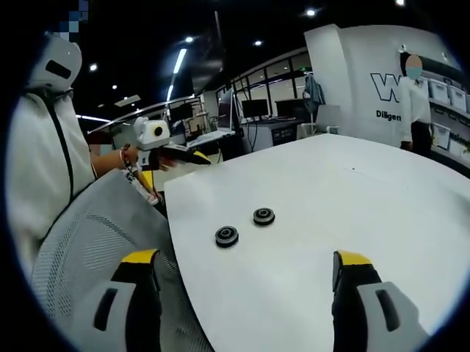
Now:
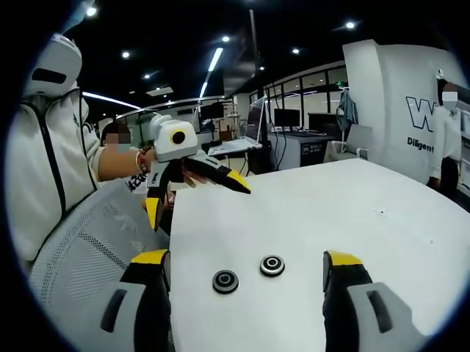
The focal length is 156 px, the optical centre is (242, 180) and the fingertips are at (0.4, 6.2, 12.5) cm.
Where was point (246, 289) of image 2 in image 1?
[244, 239]
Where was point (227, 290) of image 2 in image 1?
[228, 242]
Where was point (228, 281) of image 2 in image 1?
[229, 234]
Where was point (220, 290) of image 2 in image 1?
[223, 242]
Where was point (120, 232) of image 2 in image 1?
[125, 211]
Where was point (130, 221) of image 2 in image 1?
[131, 201]
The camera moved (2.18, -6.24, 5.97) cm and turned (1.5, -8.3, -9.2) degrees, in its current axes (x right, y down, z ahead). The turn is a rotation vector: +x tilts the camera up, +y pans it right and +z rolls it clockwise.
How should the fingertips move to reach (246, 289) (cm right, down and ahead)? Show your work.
Same point in image 1: (244, 239)
Lens distortion: too large to triangulate
Depth by eye ≈ 21.2 cm
Right of the camera ≈ 0.7 cm
Down from the camera ≈ 18.1 cm
Offset = (right, down, depth) − fingertips = (0.7, 18.1, 21.2) − (0.4, 6.2, 12.5) = (0.3, 11.9, 8.7) cm
If I closed now, would that point be between the fingertips? no
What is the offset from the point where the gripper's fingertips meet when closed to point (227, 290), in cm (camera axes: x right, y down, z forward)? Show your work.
Same point in image 1: (228, 242)
Lens distortion: too large to triangulate
Depth by eye ≈ 19.7 cm
Right of the camera ≈ -2.4 cm
Down from the camera ≈ 17.3 cm
Offset = (right, down, depth) − fingertips = (-2.4, 17.3, 19.7) − (0.4, 6.2, 12.5) = (-2.8, 11.1, 7.2) cm
If I closed now, would that point be between the fingertips? no
